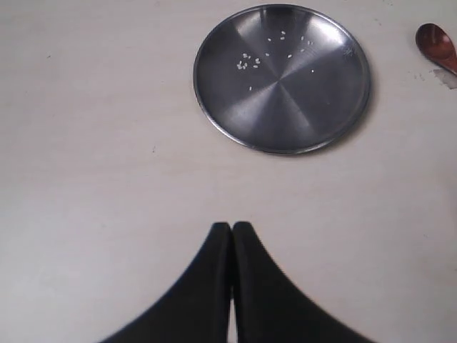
Q1. Need to know: does aligning with the spoon located at (433, 43) require a leftward move of the jaws?
A1. no

Q2. remaining TCP advance to the spoon located at (433, 43)?
A2. 35.1 cm

Q3. In the end effector frame, what up/down move lines me up with the spoon located at (433, 43)?
A3. 4.8 cm up

